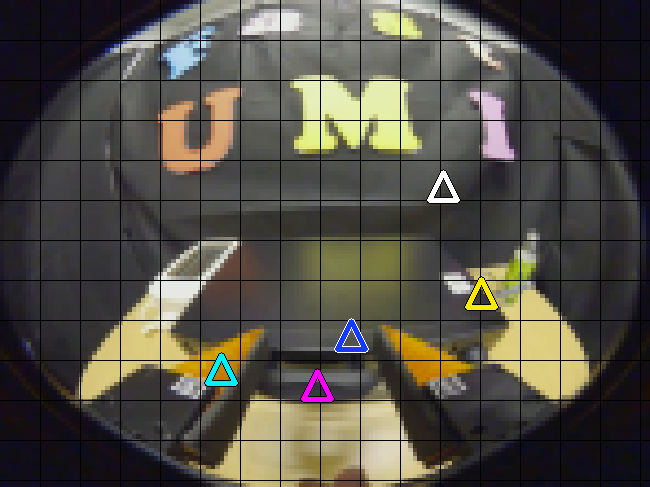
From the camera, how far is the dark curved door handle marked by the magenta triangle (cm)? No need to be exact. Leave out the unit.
11
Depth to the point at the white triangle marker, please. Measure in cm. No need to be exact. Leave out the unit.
55
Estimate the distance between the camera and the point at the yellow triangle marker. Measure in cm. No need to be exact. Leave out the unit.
18
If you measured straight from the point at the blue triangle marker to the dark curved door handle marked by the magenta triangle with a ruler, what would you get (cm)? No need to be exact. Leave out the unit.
6
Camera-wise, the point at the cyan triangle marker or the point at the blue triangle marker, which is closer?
point at the cyan triangle marker
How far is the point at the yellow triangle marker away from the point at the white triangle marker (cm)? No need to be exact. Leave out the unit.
48
